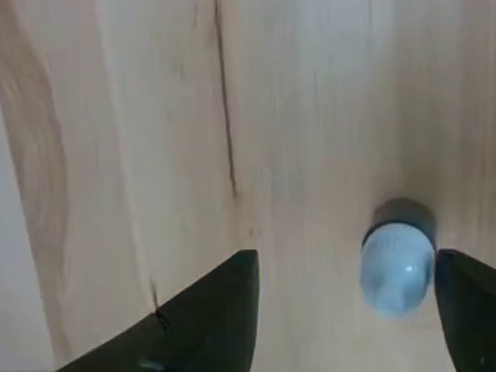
Lining my fingers up with the small bottle at [399, 269] takes a sideways move of 0.008 m to the right.
